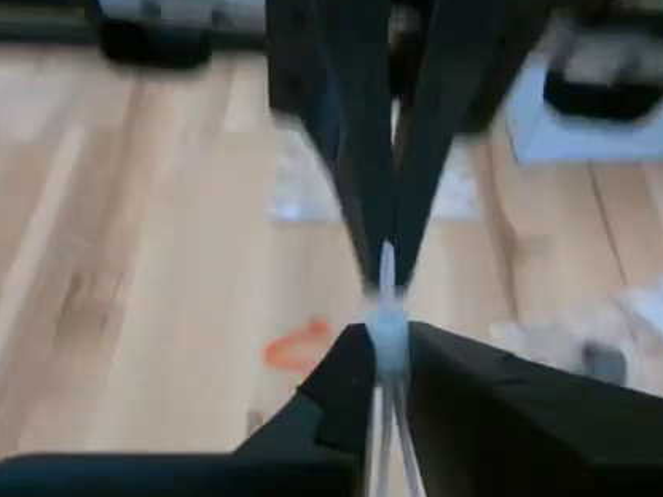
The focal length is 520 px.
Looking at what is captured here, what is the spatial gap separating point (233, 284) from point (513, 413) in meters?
0.32

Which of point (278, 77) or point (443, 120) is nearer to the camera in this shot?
point (443, 120)

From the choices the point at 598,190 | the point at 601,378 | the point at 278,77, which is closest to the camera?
the point at 278,77

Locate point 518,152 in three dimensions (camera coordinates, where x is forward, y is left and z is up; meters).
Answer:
(0.426, -0.154, 0.079)

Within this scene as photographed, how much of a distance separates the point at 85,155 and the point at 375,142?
0.37m

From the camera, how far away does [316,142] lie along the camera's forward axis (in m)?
0.16

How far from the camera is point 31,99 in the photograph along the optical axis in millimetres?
449

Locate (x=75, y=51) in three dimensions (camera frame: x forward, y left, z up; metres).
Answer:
(0.482, 0.240, 0.184)

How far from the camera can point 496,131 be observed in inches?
17.63

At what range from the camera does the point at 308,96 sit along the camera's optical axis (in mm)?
153

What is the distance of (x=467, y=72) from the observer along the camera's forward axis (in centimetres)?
12.5

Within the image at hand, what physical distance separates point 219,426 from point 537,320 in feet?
0.73

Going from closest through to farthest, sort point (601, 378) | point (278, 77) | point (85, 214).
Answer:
1. point (278, 77)
2. point (601, 378)
3. point (85, 214)

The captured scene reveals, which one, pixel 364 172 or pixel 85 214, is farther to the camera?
pixel 85 214

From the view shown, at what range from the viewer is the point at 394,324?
0.330 ft

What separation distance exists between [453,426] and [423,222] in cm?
5.7

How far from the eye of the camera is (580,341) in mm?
349

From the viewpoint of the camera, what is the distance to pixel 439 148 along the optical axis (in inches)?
4.77

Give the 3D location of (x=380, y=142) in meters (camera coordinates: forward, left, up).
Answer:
(0.120, -0.011, 0.024)

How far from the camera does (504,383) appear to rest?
0.217ft

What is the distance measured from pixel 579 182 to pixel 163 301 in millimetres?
337

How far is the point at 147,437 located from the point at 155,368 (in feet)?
0.14
